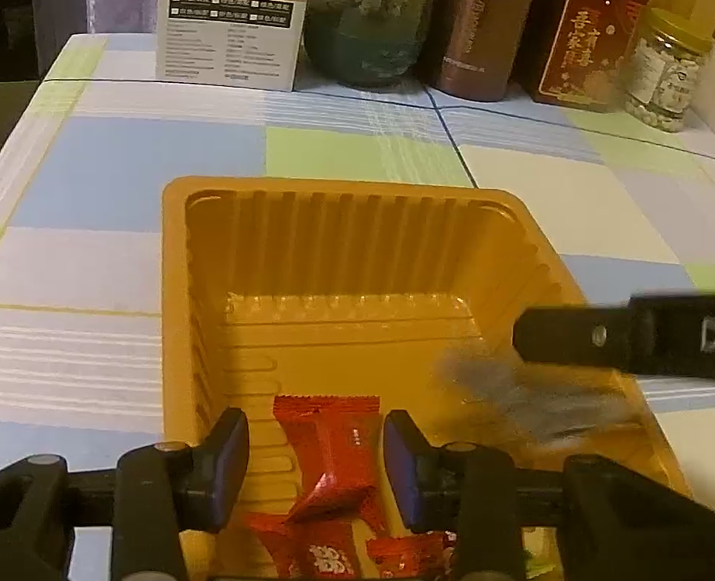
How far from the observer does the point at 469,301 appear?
0.360 metres

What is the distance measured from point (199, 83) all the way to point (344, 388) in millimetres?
344

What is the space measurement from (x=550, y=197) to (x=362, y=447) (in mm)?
322

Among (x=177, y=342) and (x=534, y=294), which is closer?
(x=177, y=342)

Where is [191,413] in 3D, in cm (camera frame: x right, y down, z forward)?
(-5.8, 4.4, 19.6)

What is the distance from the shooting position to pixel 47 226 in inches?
13.18

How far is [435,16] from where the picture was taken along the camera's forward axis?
55.0 centimetres

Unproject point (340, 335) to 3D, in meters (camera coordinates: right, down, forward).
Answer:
(-0.009, 0.025, 0.323)

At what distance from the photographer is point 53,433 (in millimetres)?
241

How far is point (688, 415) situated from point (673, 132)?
0.478m

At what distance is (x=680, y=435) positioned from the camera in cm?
31.5

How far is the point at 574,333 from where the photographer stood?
0.154 meters

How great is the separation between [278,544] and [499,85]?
1.714ft

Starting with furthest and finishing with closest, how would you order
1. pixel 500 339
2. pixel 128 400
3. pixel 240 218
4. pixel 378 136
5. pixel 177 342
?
pixel 378 136 > pixel 500 339 > pixel 240 218 > pixel 128 400 > pixel 177 342

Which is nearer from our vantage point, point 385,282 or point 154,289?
point 154,289

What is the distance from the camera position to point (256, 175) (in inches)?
16.47

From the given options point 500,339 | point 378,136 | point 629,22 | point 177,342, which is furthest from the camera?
point 629,22

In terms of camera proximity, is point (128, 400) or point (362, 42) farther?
point (362, 42)

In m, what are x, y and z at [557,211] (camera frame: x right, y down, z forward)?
(0.168, -0.066, 0.463)

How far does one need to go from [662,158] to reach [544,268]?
40.0cm

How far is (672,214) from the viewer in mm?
503

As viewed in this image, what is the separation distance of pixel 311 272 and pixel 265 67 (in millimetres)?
263

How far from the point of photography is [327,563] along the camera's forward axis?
0.199 metres
